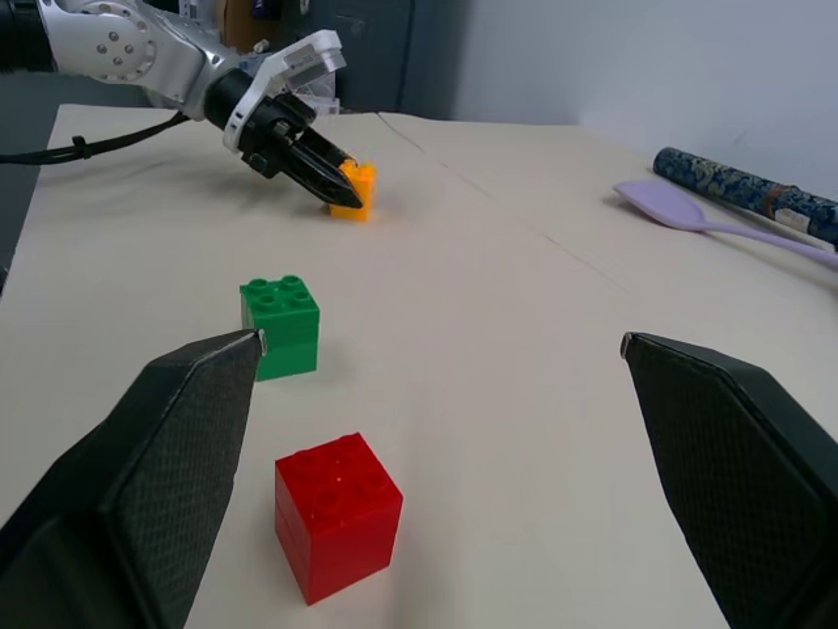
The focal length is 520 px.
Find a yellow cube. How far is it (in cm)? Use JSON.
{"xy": [362, 176], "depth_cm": 40.1}
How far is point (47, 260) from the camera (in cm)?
29.9
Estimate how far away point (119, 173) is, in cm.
41.8
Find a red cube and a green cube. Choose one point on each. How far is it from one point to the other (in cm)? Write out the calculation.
Red cube: at (338, 501), depth ≈ 15.2 cm
Green cube: at (280, 308), depth ≈ 23.5 cm
Difference in the image plane ≈ 6.8 cm
Depth difference = 23.5 − 15.2 = 8.3 cm
Distance = √(difference in the image plane² + depth difference²) = √(6.8² + 8.3²) = 10.7 cm
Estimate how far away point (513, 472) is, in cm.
21.2
